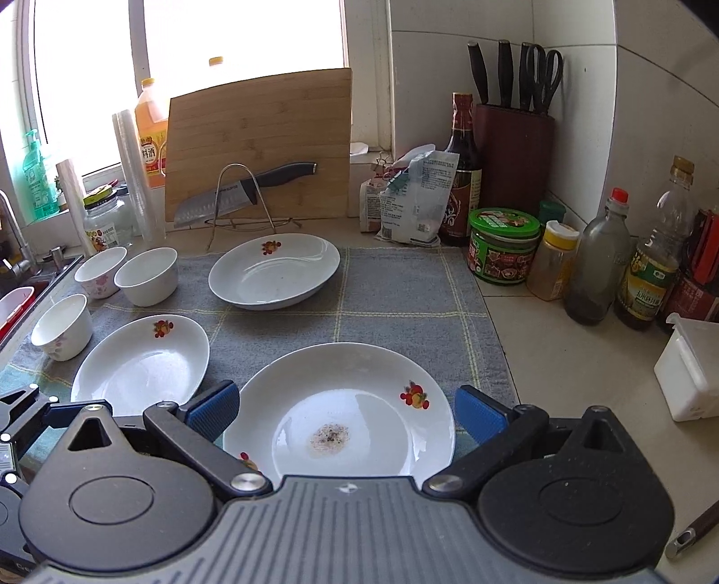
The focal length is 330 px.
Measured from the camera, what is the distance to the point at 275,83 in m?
0.456

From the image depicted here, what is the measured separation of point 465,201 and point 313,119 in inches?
10.61

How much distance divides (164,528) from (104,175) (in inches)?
39.38

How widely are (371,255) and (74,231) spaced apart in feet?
2.649

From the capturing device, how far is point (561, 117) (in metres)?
0.367

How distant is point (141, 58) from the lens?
0.488 meters

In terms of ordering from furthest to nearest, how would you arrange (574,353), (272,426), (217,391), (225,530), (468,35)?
(468,35)
(574,353)
(272,426)
(217,391)
(225,530)

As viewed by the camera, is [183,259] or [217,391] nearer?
[217,391]

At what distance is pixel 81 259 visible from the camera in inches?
24.30

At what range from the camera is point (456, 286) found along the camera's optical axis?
429 millimetres

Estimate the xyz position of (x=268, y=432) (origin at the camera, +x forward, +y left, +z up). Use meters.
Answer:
(0.266, 0.068, -0.107)

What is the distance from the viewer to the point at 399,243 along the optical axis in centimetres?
53.2

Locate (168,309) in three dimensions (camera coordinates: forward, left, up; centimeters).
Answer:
(42.9, 25.6, -0.3)

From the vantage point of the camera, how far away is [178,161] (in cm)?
52.3

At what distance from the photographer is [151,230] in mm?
581

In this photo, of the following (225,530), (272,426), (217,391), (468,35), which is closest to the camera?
(225,530)

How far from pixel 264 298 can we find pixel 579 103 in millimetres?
514

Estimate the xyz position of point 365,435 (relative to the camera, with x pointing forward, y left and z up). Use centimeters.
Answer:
(26.4, -1.4, -10.6)

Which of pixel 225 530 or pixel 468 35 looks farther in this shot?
pixel 468 35

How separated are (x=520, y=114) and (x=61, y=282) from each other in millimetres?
936

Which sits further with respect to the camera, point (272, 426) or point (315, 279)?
point (315, 279)

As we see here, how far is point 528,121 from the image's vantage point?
0.378 m

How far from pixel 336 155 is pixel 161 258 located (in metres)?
0.320
